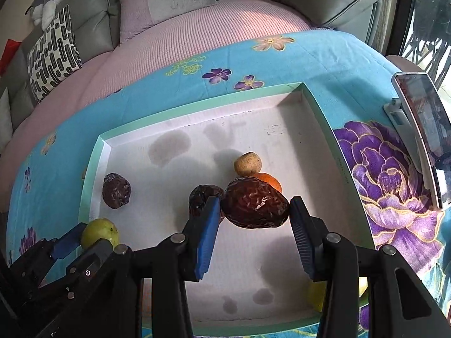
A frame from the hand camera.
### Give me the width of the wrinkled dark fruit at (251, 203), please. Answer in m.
That'd be about 0.04 m.

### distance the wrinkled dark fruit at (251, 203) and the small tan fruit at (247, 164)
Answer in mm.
Just about 71 mm.

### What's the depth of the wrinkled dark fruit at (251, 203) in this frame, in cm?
Around 10 cm.

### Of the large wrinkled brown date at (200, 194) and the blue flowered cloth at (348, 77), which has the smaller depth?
It looks like the large wrinkled brown date is nearer.

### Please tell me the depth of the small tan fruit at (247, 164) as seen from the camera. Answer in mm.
Its depth is about 174 mm.

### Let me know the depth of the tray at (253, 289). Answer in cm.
Estimated at 13 cm.

